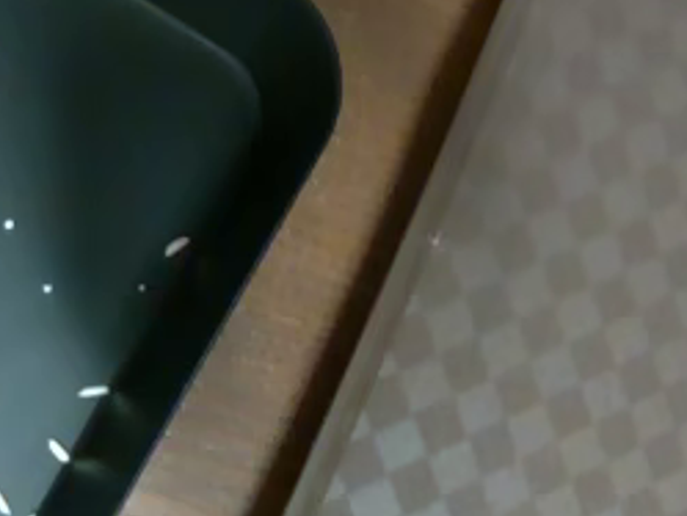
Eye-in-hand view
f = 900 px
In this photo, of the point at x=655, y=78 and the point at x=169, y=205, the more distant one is the point at x=655, y=78.
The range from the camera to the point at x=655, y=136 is 26 cm.
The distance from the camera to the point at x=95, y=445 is 21 cm.
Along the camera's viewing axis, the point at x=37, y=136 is 21 cm out.
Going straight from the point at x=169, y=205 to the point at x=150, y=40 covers 4 cm.
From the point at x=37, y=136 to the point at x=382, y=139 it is 9 cm.
